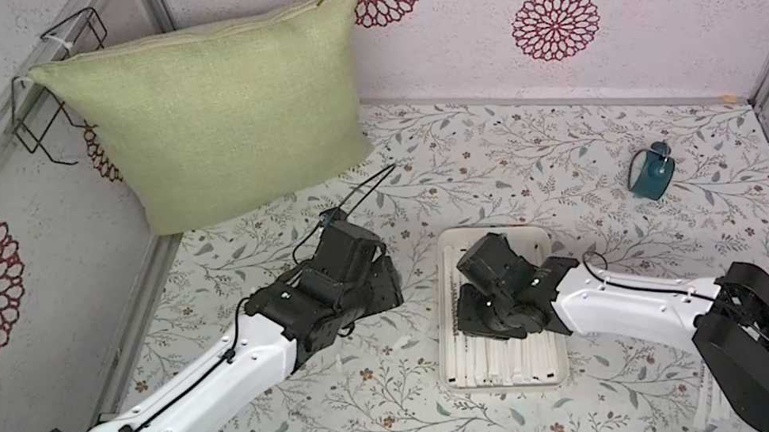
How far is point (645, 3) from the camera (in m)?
1.117
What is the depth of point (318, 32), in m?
0.846
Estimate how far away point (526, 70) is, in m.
1.235
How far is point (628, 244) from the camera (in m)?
1.026
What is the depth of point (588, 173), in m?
1.127
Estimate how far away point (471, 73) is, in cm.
123.8
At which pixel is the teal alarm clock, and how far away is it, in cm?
(658, 165), 102.3 cm
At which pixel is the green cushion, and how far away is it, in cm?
(263, 105), 83.4 cm
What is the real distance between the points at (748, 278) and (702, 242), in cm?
55.2
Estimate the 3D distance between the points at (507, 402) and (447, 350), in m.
0.114
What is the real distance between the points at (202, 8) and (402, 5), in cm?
37.4
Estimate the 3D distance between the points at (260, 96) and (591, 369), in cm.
62.8
